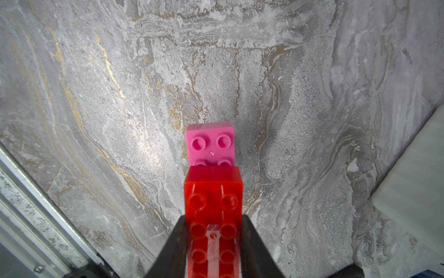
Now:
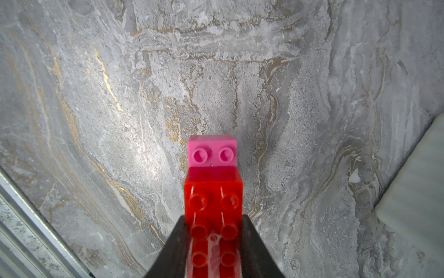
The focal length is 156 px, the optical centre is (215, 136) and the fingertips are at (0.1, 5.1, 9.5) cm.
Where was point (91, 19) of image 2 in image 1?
[92, 3]
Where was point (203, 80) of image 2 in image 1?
[205, 68]
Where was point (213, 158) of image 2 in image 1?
[211, 145]
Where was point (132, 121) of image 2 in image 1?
[135, 108]
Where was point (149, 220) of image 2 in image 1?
[153, 205]
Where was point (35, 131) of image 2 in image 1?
[40, 118]
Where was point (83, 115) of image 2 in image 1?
[87, 102]
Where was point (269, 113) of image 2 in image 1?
[271, 102]
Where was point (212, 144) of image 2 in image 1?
[210, 131]
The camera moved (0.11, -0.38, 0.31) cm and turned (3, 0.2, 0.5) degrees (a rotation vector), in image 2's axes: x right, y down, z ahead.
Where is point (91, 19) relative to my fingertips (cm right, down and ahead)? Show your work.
In image 1: (92, 3)
Lens distortion: small
Corrected for the turn = (92, 3) rotated by (-3, -0.2, -0.5) degrees = (95, 17)
Parallax in x = 95 − 91 = 4 px, too small to triangulate
Estimated depth ≈ 15.2 cm
Right of the camera ≈ -12.1 cm
Down from the camera ≈ -10.6 cm
Offset = (right, down, depth) − fingertips = (-12.1, -10.6, 15.2) − (0.1, 5.1, 9.5) = (-12.2, -15.7, 5.7) cm
Between the fingers? no
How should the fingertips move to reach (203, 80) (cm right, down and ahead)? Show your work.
In image 1: (205, 68)
Lens distortion: small
Corrected for the turn = (205, 68) rotated by (-3, -0.2, -0.5) degrees = (204, 78)
Parallax in y = 78 − 80 = -2 px, too small to triangulate
Estimated depth ≈ 17.8 cm
Right of the camera ≈ -1.3 cm
Down from the camera ≈ -5.9 cm
Offset = (right, down, depth) − fingertips = (-1.3, -5.9, 17.8) − (0.1, 5.1, 9.5) = (-1.4, -11.0, 8.3) cm
Between the fingers? no
